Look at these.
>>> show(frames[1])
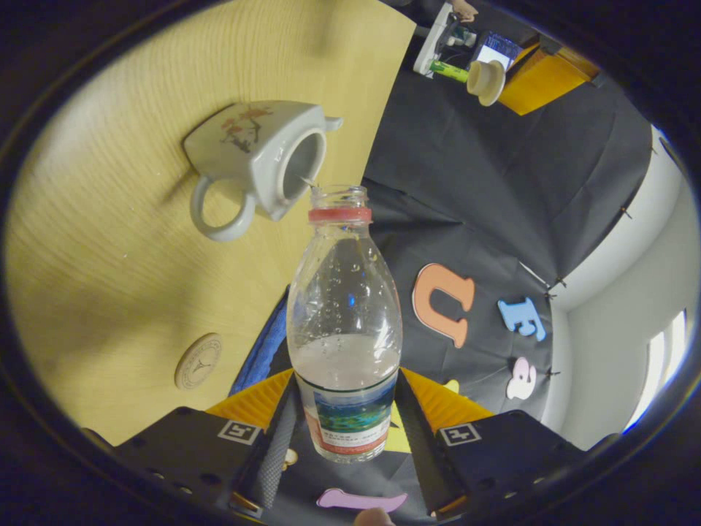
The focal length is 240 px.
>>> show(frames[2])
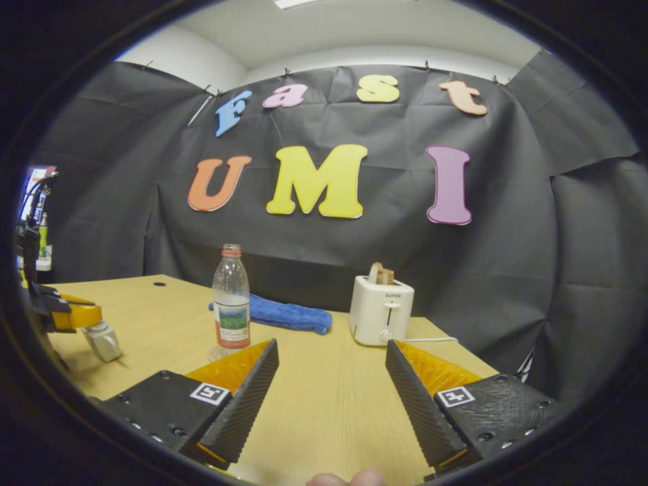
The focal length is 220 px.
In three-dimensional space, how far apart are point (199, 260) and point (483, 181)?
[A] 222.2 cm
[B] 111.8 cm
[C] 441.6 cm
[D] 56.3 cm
[B]
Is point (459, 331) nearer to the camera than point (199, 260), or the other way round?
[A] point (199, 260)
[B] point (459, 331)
[B]
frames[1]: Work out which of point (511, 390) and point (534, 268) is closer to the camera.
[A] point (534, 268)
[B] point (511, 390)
[B]
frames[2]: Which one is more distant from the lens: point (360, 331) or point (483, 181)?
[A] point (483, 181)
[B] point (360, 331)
[A]
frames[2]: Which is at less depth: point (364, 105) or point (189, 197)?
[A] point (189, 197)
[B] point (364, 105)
[B]
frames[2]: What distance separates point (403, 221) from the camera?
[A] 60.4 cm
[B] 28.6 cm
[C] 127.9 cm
[A]
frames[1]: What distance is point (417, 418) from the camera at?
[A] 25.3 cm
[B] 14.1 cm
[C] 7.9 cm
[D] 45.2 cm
[C]
